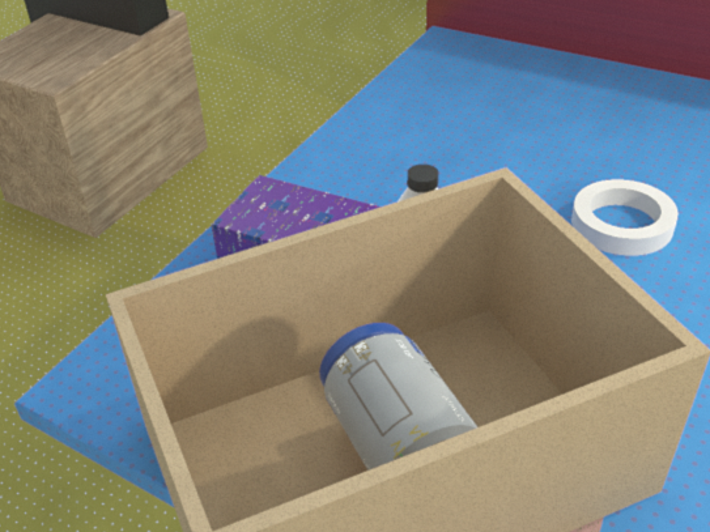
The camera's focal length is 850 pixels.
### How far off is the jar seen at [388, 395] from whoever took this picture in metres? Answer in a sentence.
Its depth is about 0.626 m.

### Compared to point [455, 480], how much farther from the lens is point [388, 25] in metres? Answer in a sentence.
Point [388, 25] is farther by 2.250 m.

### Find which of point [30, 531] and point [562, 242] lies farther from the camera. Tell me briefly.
Point [30, 531].

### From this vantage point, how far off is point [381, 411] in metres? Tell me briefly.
Depth: 0.621 m.

